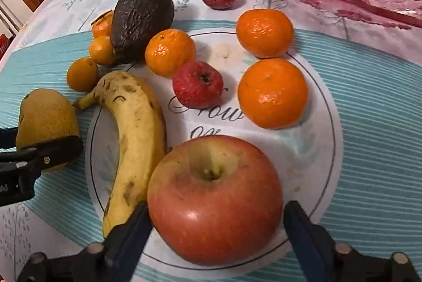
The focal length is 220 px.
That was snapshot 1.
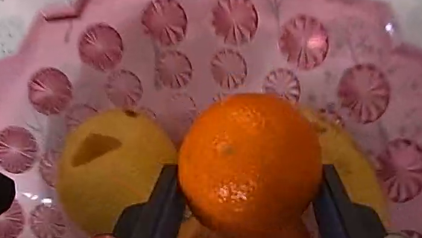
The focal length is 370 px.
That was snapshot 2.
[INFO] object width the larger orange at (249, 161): 4.3cm.
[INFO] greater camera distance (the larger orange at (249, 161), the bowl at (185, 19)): The bowl.
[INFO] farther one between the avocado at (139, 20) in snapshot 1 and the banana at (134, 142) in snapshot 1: The avocado.
